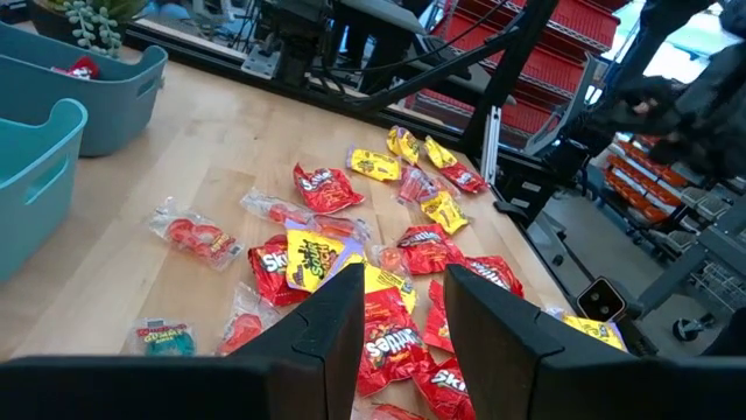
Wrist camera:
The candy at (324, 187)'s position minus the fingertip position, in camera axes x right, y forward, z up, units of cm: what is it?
(-6.8, 31.7, 4.9)
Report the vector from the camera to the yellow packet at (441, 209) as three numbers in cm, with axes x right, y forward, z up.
(8.1, 47.4, 0.6)
